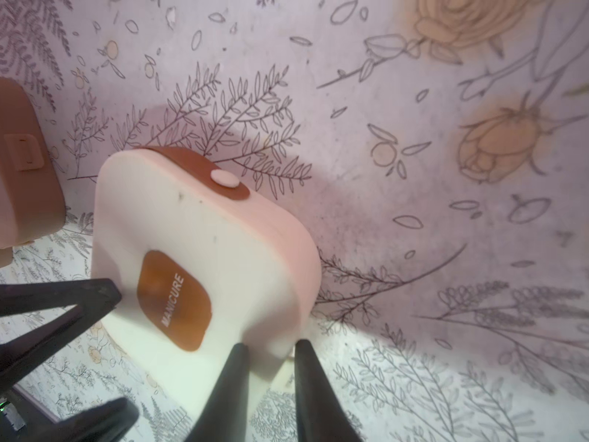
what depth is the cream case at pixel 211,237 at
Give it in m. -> about 0.089 meters
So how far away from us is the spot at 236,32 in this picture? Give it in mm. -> about 93 millimeters
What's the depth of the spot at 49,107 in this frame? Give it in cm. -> about 14.3 centimeters
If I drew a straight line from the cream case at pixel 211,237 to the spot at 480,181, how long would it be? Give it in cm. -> about 8.9 centimeters
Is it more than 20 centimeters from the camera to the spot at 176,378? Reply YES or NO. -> NO
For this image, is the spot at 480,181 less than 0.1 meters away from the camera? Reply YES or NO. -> YES
